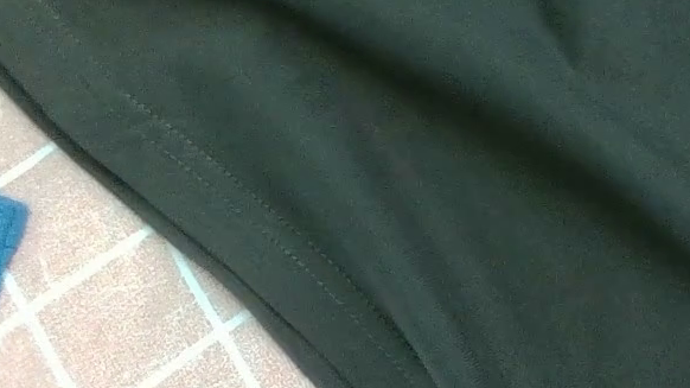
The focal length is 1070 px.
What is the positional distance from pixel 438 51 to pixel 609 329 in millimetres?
96

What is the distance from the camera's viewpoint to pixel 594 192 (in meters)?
0.302

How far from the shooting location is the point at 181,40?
1.122 feet

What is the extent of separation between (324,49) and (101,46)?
0.072 metres

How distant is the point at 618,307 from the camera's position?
0.296m

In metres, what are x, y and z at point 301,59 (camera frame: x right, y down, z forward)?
(-0.013, -0.041, 0.332)

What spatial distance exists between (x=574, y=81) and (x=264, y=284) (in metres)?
0.109

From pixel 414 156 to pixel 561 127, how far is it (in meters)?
0.045

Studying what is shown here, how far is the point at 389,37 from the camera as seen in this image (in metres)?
0.323

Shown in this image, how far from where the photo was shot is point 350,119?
0.325 m

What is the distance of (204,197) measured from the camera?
1.084 ft

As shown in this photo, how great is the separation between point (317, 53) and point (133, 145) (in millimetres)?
63

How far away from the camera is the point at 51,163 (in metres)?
0.348

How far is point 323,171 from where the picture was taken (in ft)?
1.059

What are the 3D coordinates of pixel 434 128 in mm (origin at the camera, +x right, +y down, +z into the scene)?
(27, -19, 318)

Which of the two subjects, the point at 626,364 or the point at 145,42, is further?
the point at 145,42

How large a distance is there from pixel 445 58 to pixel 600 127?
0.051 metres

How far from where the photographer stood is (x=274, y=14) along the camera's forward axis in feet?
1.103

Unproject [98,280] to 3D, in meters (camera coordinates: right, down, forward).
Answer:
(-0.074, 0.026, 0.338)

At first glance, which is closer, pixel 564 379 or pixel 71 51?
pixel 564 379

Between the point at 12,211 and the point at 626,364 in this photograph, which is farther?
the point at 12,211
